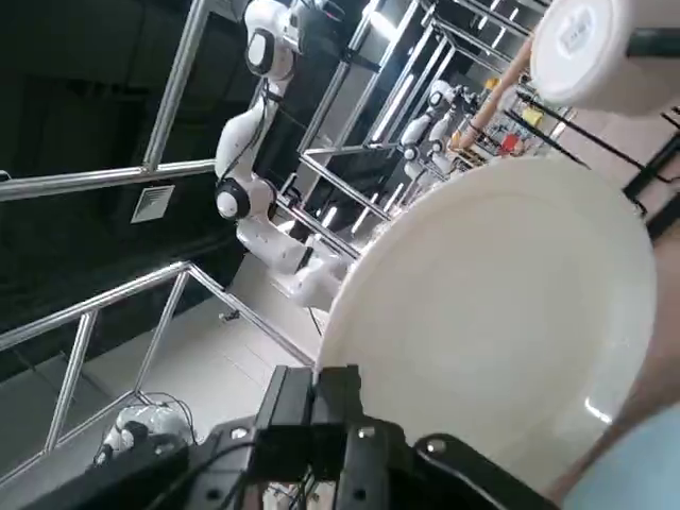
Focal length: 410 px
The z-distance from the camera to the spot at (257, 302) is 670cm.
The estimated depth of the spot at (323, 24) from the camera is 99cm.
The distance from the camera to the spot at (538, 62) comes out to 33cm.
